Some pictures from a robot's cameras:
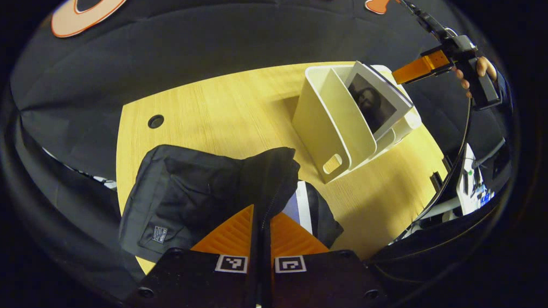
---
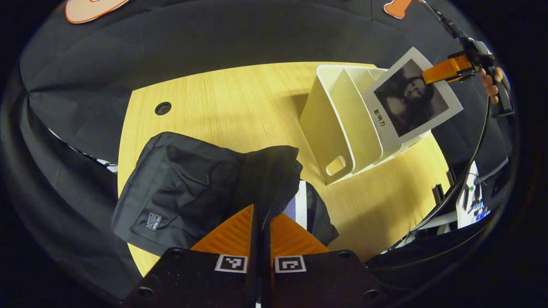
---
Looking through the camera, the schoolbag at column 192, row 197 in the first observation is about 334 millimeters away.
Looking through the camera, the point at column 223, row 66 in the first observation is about 509 millimeters away.
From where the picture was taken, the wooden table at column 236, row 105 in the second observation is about 499 millimeters away.
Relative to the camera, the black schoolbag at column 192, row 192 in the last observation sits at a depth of 333 millimeters.
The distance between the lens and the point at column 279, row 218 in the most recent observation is 127 millimeters.
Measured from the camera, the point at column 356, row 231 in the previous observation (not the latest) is 393 millimeters away.
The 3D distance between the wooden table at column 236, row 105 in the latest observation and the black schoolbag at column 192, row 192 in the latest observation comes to 316 millimeters.
